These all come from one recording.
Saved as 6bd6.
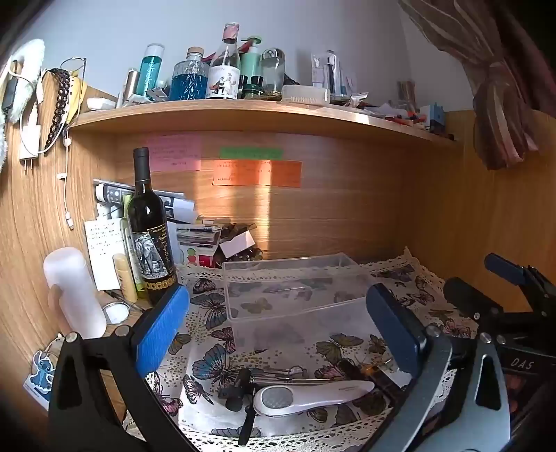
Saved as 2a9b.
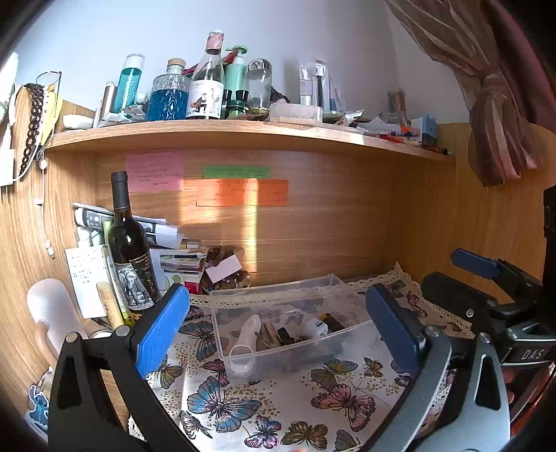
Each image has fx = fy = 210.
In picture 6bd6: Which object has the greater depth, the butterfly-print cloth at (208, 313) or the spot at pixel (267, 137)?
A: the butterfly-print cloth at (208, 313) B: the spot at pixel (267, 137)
B
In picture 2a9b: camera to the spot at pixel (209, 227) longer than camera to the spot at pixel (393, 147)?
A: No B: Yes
B
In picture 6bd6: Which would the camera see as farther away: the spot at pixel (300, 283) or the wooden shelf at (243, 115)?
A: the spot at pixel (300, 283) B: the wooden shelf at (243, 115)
A
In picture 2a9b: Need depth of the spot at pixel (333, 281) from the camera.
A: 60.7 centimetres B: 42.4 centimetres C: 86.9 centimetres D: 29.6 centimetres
B
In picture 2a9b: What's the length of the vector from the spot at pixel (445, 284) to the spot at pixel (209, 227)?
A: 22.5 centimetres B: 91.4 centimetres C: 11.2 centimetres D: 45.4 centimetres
D
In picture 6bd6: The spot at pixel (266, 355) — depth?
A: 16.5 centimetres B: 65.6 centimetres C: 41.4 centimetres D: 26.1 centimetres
D
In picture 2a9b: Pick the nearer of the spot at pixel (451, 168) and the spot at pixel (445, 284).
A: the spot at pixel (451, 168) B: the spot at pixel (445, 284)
B
